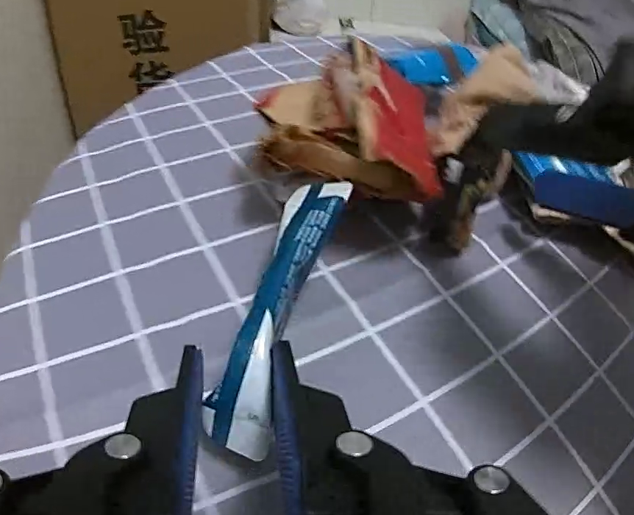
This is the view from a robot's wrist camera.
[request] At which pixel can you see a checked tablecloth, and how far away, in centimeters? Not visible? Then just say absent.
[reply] 112,224, 19.1 cm
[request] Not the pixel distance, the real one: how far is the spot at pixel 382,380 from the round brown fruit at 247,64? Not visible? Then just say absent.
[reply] absent
